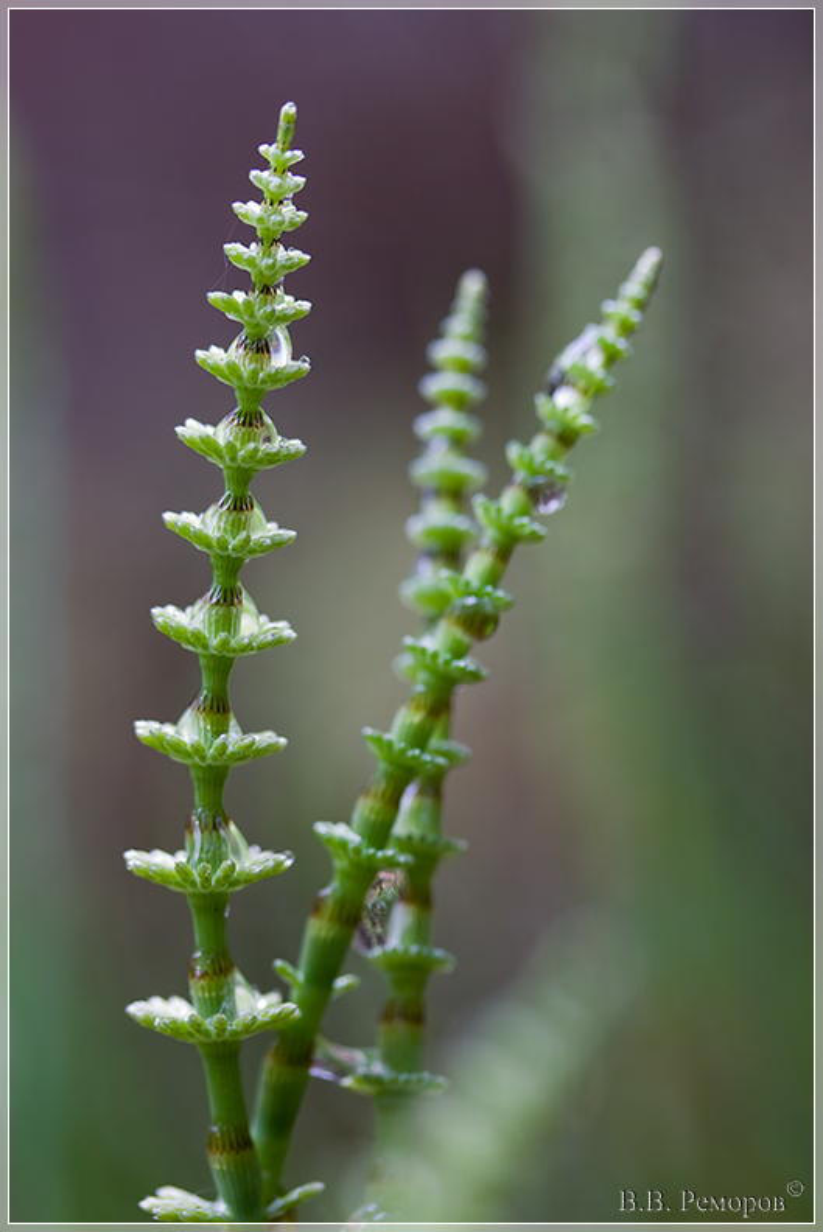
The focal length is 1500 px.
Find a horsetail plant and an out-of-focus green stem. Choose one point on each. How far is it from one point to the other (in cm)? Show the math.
Horsetail plant: at (414, 733), depth ≈ 12.4 cm
Out-of-focus green stem: at (433, 700), depth ≈ 12.4 cm
Difference across the image ≈ 0.3 cm
Depth difference = 12.4 - 12.4 = 0.0 cm
Total distance = sqrt(difference across the image^2 + depth difference^2) = sqrt(0.3^2 + 0.0^2) = 0.3 cm
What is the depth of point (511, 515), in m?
0.122
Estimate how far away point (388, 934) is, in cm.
13.7
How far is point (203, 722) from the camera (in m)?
0.112
